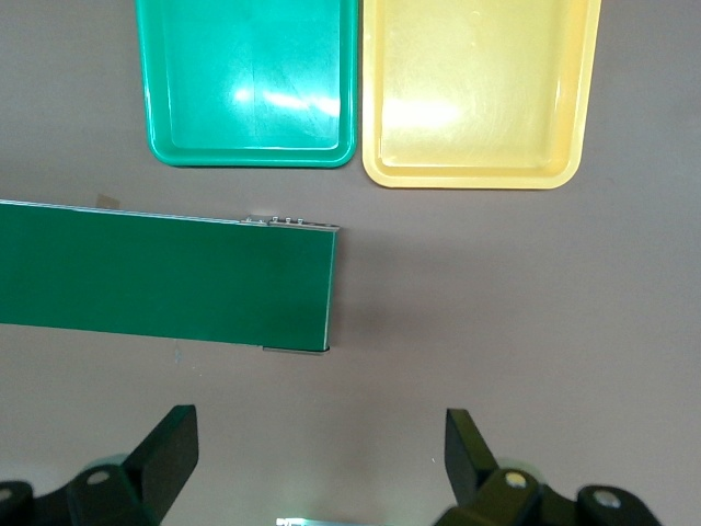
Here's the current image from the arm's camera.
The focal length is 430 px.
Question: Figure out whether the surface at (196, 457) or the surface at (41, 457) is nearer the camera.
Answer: The surface at (196, 457)

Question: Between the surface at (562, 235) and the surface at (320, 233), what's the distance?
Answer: Around 12.6 inches

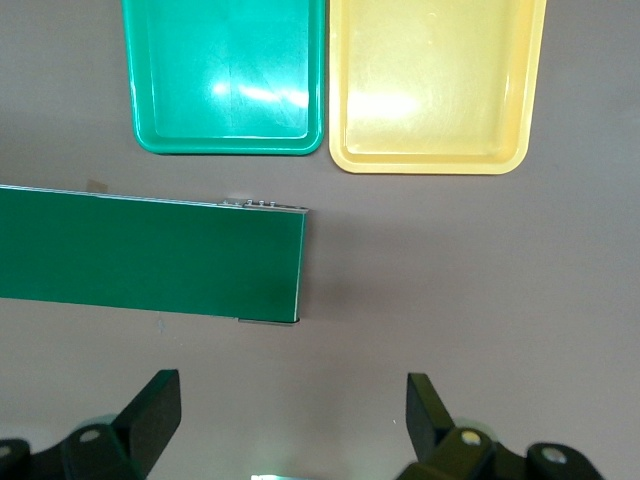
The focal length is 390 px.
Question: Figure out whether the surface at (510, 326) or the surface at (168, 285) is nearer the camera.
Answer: The surface at (168, 285)

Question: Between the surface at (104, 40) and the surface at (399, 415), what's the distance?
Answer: Around 27.7 inches

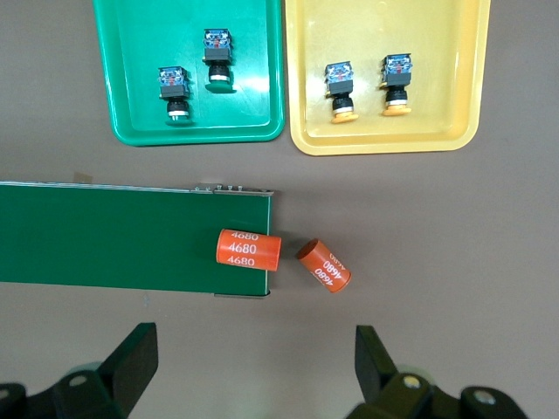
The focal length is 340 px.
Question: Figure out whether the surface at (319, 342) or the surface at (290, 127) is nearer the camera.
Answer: The surface at (290, 127)

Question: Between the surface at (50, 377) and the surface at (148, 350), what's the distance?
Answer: Around 26.2 inches

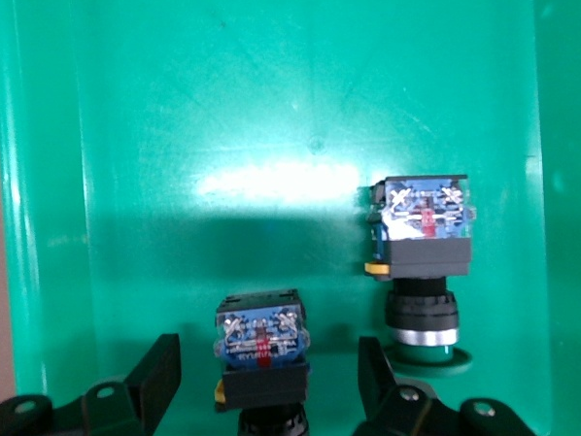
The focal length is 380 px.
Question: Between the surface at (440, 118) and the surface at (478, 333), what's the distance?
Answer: Around 4.0 inches

